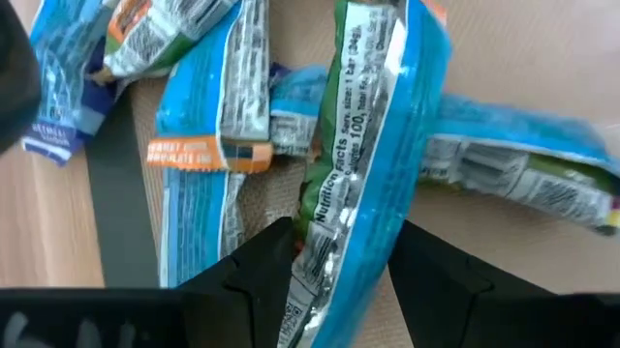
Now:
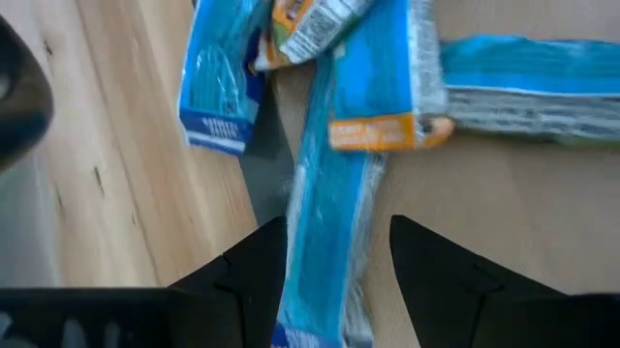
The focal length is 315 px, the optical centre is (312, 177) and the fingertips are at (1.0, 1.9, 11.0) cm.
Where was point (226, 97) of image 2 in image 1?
[55, 102]
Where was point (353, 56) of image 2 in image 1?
[180, 75]
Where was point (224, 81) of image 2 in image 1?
[55, 86]
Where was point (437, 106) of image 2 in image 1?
[253, 131]
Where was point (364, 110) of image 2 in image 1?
[180, 129]
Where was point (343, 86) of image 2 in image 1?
[164, 104]
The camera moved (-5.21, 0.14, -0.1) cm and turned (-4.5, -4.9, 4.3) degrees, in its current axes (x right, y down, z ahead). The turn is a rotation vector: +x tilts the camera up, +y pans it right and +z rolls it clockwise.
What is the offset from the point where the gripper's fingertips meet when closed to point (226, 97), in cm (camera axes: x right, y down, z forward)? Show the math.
Match in image 1: (55, 102)
Lens distortion: small
Corrected for the turn = (55, 102) rotated by (4.5, 4.9, -4.3) degrees = (87, 99)
Shift in x = 87 − 226 = -139 px
Pixels from centre = 87 − 312 = -225 px
Depth = (focal length × move right − pixels from centre × move ahead) ÷ shift = (315 × (-5.21) − (-225) × (-0.1)) ÷ (-139) = (-1641.15 − 22.5) ÷ (-139) = -1663.65 ÷ (-139) = 12.0 cm
Right of the camera = (x − centre x) × depth ÷ focal length = (226 − 312) × 12.0 ÷ 315 = -3.3 cm
Down from the camera = (y − centre y) × depth ÷ focal length = (97 − 177) × 12.0 ÷ 315 = -3.0 cm
Offset = (right, down, depth) − fingertips = (-3.3, -3.0, 12.0) − (1.0, 1.9, 11.0) = (-4.3, -4.9, 1.0) cm
Would closing now pinch that exact spot? no
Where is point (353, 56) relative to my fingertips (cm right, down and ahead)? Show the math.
Match in image 1: (180, 75)
Lens distortion: small
Corrected for the turn = (180, 75) rotated by (4.5, 4.9, -4.3) degrees = (199, 60)
Shift in x = 199 − 353 = -154 px
Pixels from centre = 199 − 312 = -113 px
Depth = (focal length × move right − pixels from centre × move ahead) ÷ shift = (315 × (-5.21) − (-113) × (-0.1)) ÷ (-154) = (-1641.15 − 11.3) ÷ (-154) = -1652.45 ÷ (-154) = 10.7 cm
Right of the camera = (x − centre x) × depth ÷ focal length = (353 − 312) × 10.7 ÷ 315 = 1.4 cm
Down from the camera = (y − centre y) × depth ÷ focal length = (56 − 177) × 10.7 ÷ 315 = -4.1 cm
Offset = (right, down, depth) − fingertips = (1.4, -4.1, 10.7) − (1.0, 1.9, 11.0) = (0.4, -6.0, -0.3) cm
Would closing now pinch that exact spot? no
